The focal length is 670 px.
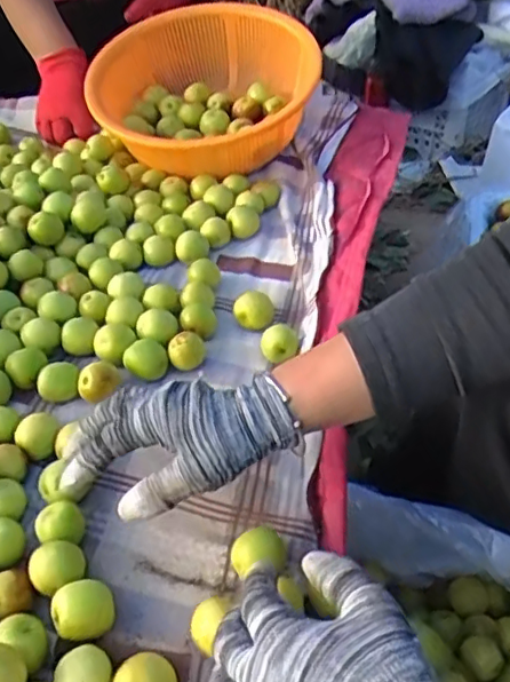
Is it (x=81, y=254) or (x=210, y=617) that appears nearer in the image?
(x=210, y=617)

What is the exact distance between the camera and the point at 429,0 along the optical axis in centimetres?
136.8

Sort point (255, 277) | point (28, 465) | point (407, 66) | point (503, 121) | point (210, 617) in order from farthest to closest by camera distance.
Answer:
point (407, 66)
point (503, 121)
point (255, 277)
point (28, 465)
point (210, 617)

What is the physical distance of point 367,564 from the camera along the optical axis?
0.648m

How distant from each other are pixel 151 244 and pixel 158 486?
1.023 ft

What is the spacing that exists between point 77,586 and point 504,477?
0.288 meters

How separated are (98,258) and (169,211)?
9.9 cm

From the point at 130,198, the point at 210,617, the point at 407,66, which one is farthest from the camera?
the point at 407,66

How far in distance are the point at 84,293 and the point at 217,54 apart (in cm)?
41.8

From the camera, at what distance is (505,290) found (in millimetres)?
384

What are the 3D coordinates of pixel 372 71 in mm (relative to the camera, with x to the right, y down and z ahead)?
(260, -598, 1463)

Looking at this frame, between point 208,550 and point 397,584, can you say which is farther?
point 397,584

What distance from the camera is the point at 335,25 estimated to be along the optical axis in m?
1.511

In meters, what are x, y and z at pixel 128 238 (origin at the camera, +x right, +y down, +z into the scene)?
(-0.125, -0.101, 0.660)

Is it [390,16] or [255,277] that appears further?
[390,16]

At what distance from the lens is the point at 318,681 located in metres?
0.290

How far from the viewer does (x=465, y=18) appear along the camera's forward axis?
137.6 cm

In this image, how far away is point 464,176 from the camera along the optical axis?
4.786ft

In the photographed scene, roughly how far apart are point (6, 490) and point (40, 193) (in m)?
0.367

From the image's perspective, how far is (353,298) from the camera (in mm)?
562

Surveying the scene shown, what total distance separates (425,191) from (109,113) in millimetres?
839

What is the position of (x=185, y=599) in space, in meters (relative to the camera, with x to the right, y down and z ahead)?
(-0.043, 0.159, 0.422)

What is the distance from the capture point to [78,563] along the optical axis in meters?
0.424
